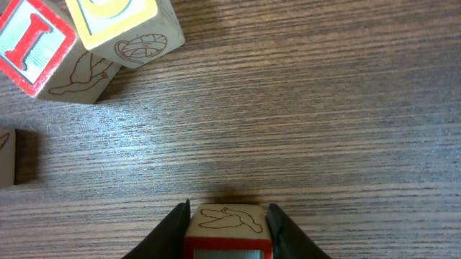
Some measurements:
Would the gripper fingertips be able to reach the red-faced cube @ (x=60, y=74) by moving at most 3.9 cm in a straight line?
no

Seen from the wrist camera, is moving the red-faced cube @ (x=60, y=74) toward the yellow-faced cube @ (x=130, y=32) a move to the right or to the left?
right

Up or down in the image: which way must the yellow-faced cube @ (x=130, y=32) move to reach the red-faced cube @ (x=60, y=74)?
down

